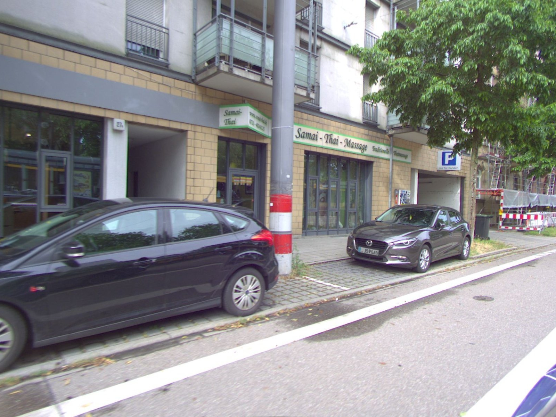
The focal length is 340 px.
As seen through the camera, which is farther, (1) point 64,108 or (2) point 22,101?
(1) point 64,108

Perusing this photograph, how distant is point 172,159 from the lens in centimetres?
984

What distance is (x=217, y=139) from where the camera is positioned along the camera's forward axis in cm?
1044

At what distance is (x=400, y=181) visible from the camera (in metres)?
15.8

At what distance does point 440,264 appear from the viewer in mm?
8620

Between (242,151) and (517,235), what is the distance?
14.0 m

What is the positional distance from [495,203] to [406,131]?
13749mm

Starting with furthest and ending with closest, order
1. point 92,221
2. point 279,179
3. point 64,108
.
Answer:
point 279,179, point 64,108, point 92,221

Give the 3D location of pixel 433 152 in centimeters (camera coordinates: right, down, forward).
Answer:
(803, -282, 1779)

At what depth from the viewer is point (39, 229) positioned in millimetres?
4228

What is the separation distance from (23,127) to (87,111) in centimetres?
512

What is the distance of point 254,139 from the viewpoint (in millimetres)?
10389

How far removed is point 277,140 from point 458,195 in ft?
49.7

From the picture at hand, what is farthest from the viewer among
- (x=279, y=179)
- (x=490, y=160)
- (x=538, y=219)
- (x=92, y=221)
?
(x=490, y=160)

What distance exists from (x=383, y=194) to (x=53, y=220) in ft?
42.8

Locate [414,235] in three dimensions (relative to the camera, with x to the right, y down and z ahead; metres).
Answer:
(2.96, 0.55, 7.50)

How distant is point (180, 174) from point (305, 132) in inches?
181

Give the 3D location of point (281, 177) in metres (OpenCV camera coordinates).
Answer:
(0.11, -0.95, 10.98)

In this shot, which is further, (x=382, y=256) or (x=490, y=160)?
(x=490, y=160)

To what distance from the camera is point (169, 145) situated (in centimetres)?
1000

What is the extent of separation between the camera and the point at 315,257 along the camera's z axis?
865 cm

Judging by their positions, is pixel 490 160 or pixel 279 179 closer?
pixel 279 179

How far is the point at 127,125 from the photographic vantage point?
8.15 metres
